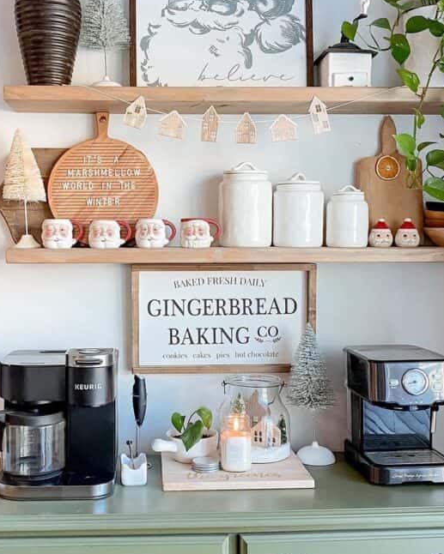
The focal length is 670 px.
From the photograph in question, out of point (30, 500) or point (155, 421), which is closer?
point (30, 500)

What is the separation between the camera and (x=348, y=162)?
2.11 m

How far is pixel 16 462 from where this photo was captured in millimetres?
1670

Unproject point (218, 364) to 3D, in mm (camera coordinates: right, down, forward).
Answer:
(-12, 267, 2050)

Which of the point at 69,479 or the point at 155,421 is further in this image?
the point at 155,421

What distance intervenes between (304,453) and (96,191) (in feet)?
3.22

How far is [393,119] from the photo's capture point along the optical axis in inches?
82.6

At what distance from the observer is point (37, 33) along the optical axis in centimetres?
179

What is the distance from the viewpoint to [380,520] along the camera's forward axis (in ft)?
5.24

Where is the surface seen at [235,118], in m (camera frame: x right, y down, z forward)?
(0.04, -0.49, 2.06)

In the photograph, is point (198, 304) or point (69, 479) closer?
point (69, 479)

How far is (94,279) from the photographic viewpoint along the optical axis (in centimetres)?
202

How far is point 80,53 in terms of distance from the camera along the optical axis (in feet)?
6.50

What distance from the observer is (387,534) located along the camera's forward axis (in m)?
1.61

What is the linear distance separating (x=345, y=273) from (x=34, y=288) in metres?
0.96

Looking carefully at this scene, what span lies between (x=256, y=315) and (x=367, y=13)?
3.19ft

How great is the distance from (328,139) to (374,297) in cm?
51

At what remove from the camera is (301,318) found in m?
2.08

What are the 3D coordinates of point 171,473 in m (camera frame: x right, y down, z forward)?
(-0.14, 0.52, 1.77)

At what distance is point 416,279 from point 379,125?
0.49 metres

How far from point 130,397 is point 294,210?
29.6 inches
